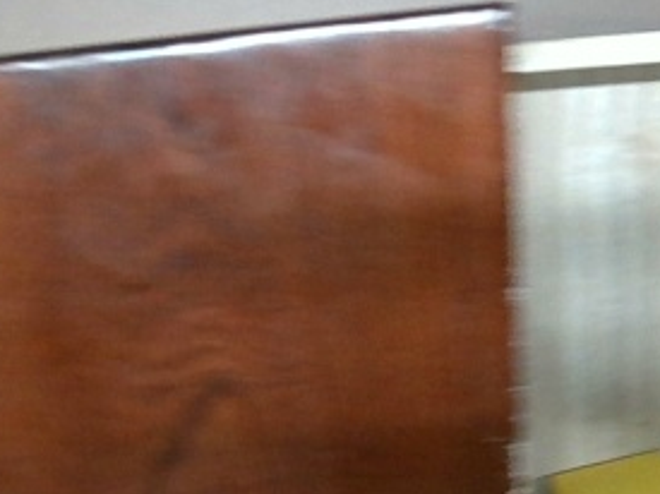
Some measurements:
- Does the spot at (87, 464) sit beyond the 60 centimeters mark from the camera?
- No.
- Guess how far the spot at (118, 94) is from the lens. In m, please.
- 0.296 meters.
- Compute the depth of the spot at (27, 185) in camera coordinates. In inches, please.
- 12.0 inches.
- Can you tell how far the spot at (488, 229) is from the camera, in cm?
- 29.6 centimeters.
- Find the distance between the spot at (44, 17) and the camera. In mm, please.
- 501 millimeters.
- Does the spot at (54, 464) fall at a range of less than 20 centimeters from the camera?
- No.
